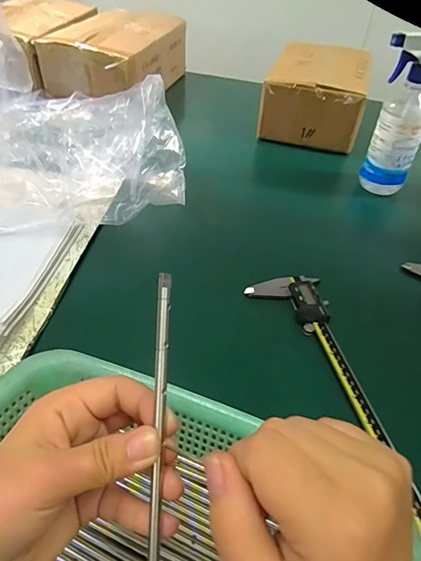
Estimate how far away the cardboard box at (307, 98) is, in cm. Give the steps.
Opposite edges: (323, 45), (306, 148)
Physical span ≈ 20.1 cm
Span in the image = √((323 - 306)² + (148 - 45)²) = 104 px
Focal length ≈ 410 px
Depth = focal length × physical span / span in the image = 410 × 20.1 / 104 = 79.2 cm
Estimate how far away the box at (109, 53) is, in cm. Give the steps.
Opposite edges: (37, 60), (185, 44)
Physical span ≈ 31.8 cm
Span in the image = √((185 - 37)² + (60 - 44)²) = 149 px
Depth = focal length × physical span / span in the image = 410 × 31.8 / 149 = 87.5 cm
